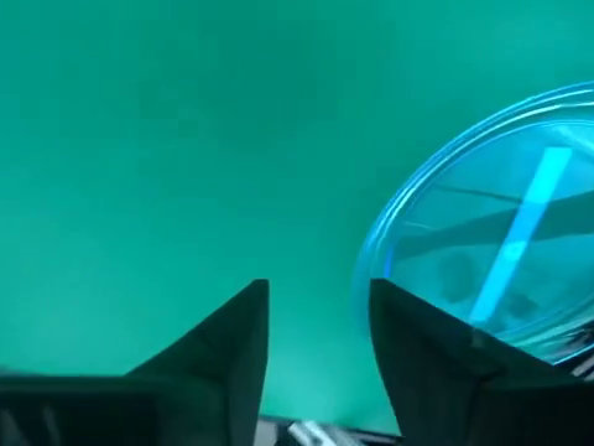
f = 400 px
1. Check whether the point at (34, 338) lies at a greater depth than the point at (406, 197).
Yes
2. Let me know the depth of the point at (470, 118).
About 15.2 cm
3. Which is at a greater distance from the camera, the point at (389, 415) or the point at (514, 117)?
The point at (389, 415)
